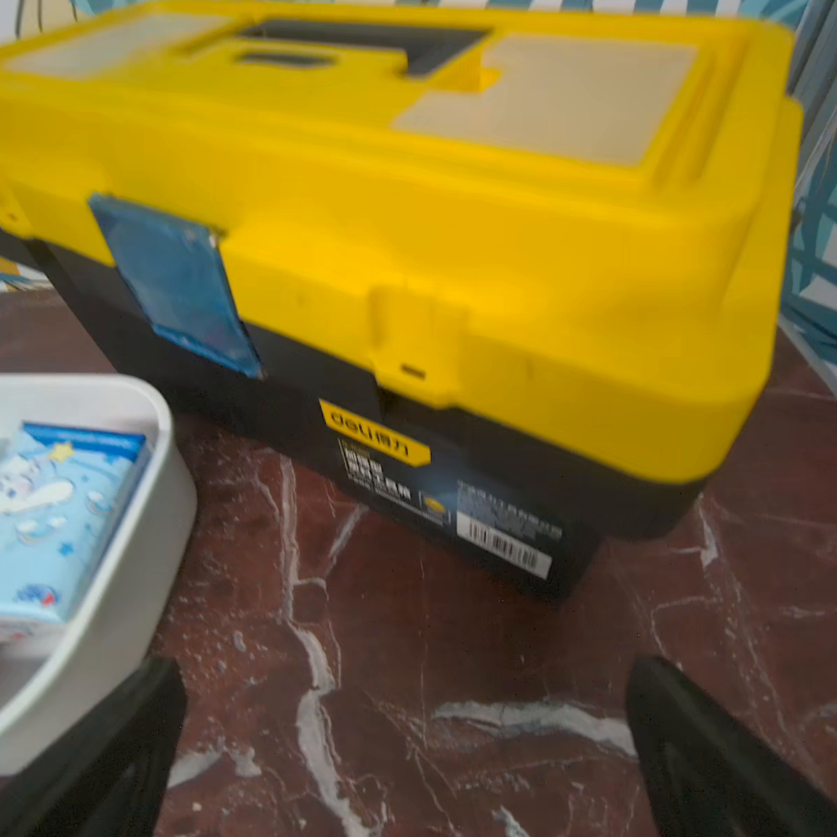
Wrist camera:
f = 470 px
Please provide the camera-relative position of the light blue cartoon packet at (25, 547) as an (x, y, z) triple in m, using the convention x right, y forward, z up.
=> (-0.141, 0.177, -0.048)
